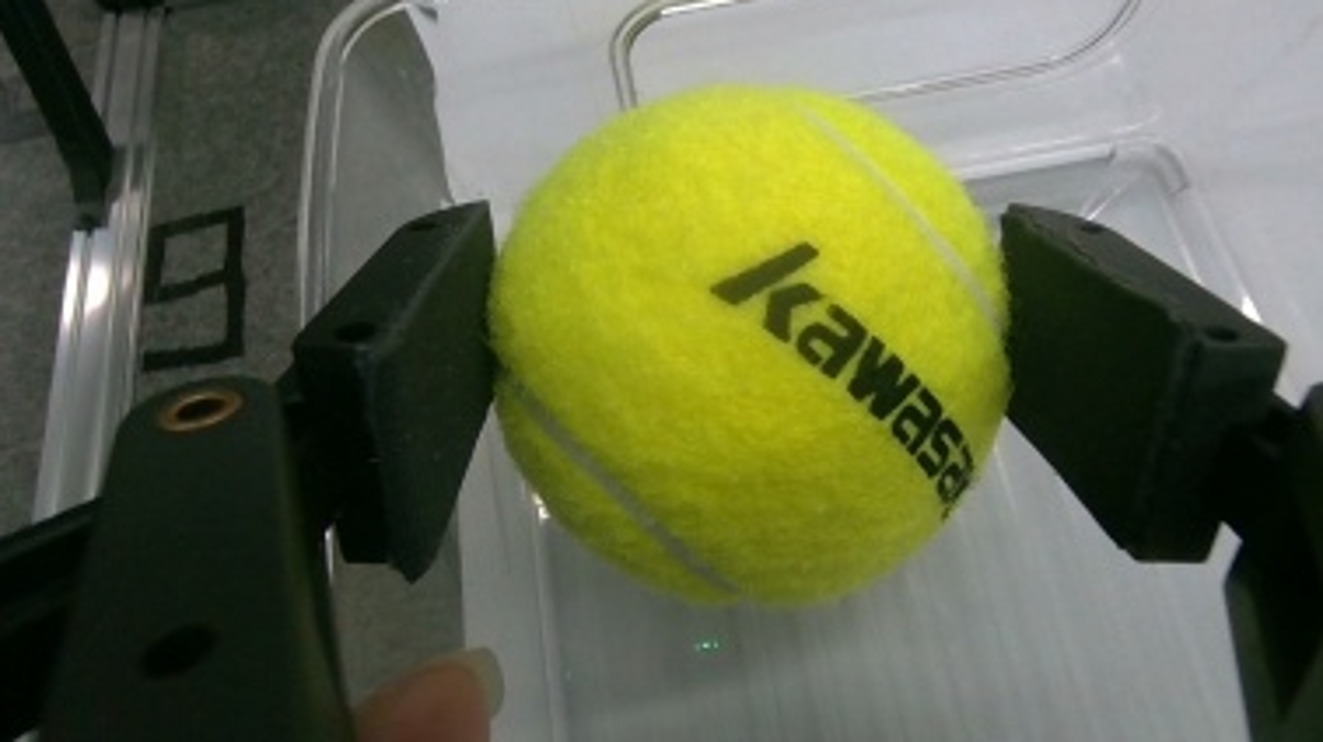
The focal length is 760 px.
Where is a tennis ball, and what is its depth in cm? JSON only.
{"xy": [750, 281], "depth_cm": 6.7}
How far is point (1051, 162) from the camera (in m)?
0.170
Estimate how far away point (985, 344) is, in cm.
7.6
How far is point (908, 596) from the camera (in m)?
0.139
